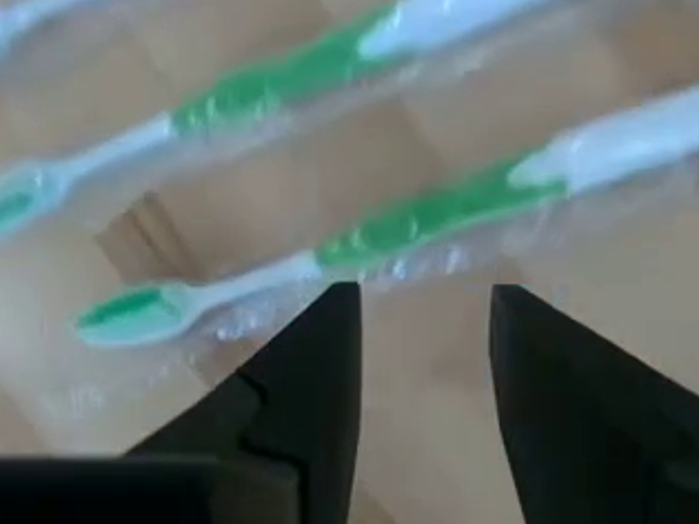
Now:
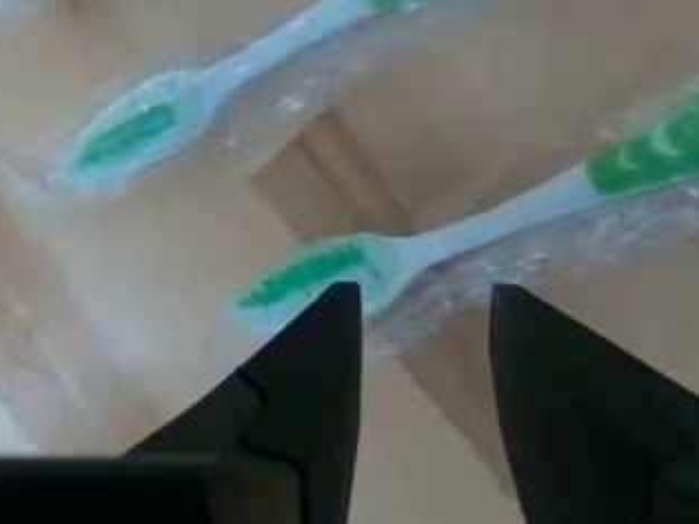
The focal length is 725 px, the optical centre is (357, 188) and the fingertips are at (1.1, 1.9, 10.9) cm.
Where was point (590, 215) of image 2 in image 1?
[316, 279]
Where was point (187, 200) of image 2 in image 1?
[42, 251]
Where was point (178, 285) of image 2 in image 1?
[32, 309]
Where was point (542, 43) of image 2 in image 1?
[291, 168]
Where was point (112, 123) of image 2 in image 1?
out of view
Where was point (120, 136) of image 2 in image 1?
out of view
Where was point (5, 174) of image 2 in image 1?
out of view
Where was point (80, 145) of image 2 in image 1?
out of view
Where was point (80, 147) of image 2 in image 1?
out of view
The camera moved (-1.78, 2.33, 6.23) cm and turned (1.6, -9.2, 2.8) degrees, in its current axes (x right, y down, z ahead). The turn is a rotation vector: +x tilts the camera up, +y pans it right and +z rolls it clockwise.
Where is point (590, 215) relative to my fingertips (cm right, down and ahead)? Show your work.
Same point in image 1: (316, 279)
Lens distortion: small
Without the rotation = (316, 279) rotated by (-1.6, 9.2, -2.8) degrees = (438, 299)
Disparity in x = 438 − 590 = -152 px
Pixels from centre = 438 − 357 = 81 px
Depth = (focal length × move right − pixels from centre × move ahead) ÷ disparity = (725 × (-1.78) − 81 × 6.23) ÷ (-152) = (-1290.5 − 504.63) ÷ (-152) = -1795.13 ÷ (-152) = 11.8 cm
Right of the camera = (x − centre x) × depth ÷ focal length = (590 − 357) × 11.8 ÷ 725 = 3.8 cm
Down from the camera = (y − centre y) × depth ÷ focal length = (215 − 188) × 11.8 ÷ 725 = 0.4 cm
Offset = (right, down, depth) − fingertips = (3.8, 0.4, 11.8) − (1.1, 1.9, 10.9) = (2.7, -1.5, 0.9) cm
Between the fingers? maybe
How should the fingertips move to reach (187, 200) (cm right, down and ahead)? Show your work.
Same point in image 1: (42, 251)
Lens distortion: small
Without the rotation = (42, 251) rotated by (-1.6, 9.2, -2.8) degrees = (175, 279)
Disparity in y = 279 − 200 = 79 px
Pixels from centre = 279 − 188 = 91 px
Depth = (focal length × move down − pixels from centre × move ahead) ÷ disparity = (725 × 2.33 − 91 × 6.23) ÷ 79 = (1689.25 − 566.93) ÷ 79 = 1122.32 ÷ 79 = 14.2 cm
Right of the camera = (x − centre x) × depth ÷ focal length = (187 − 357) × 14.2 ÷ 725 = -3.3 cm
Down from the camera = (y − centre y) × depth ÷ focal length = (200 − 188) × 14.2 ÷ 725 = 0.2 cm
Offset = (right, down, depth) − fingertips = (-3.3, 0.2, 14.2) − (1.1, 1.9, 10.9) = (-4.4, -1.7, 3.3) cm
Between the fingers? no
